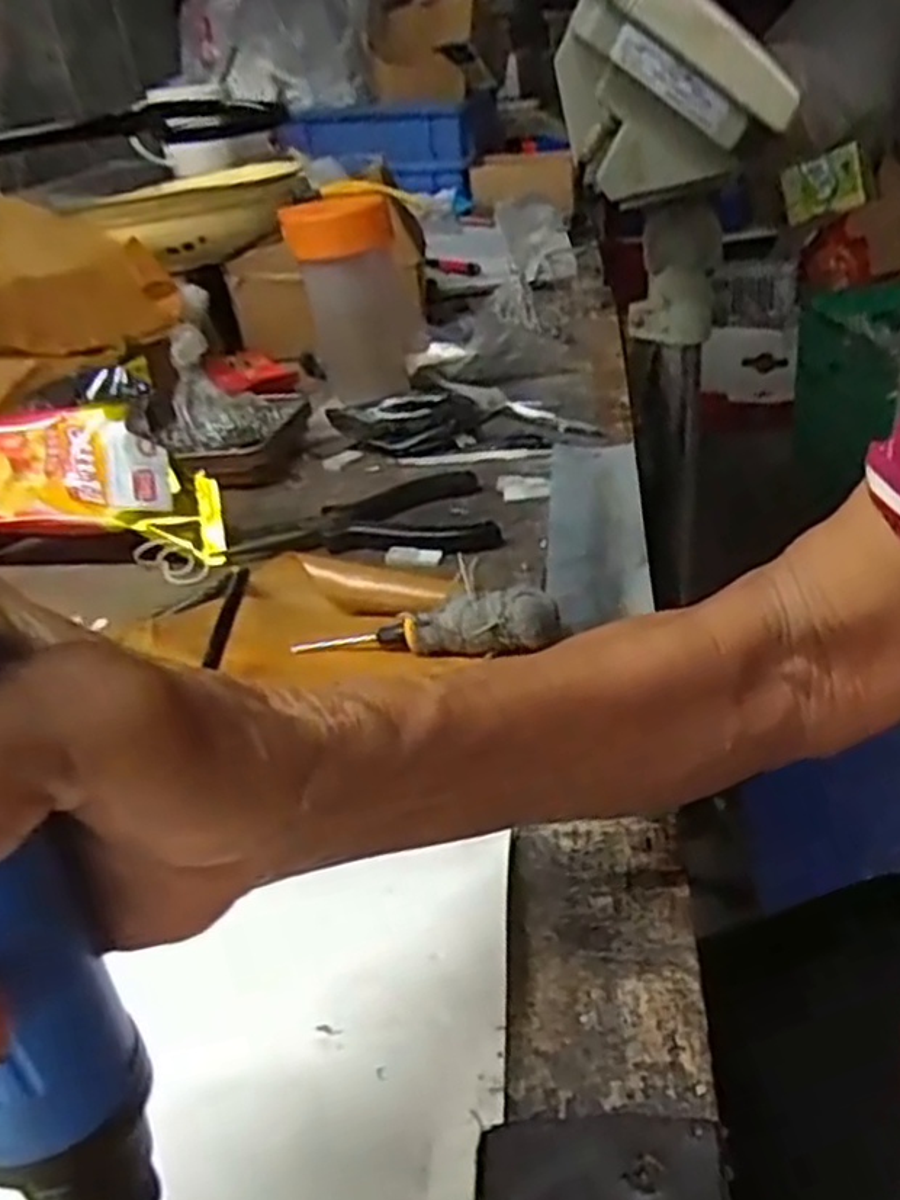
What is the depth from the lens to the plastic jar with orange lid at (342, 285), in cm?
67.6
